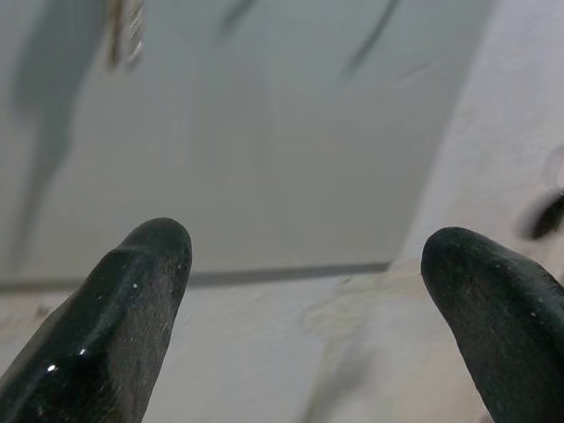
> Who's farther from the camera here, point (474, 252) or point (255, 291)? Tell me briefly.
In this photo, of point (474, 252) and point (255, 291), the more distant one is point (255, 291).
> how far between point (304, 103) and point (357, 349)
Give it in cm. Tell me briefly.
Taking depth into account, point (304, 103) and point (357, 349) are 19.5 cm apart.
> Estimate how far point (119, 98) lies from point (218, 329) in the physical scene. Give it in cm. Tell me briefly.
A straight line from point (218, 329) to point (119, 98) would be 13.2 cm long.
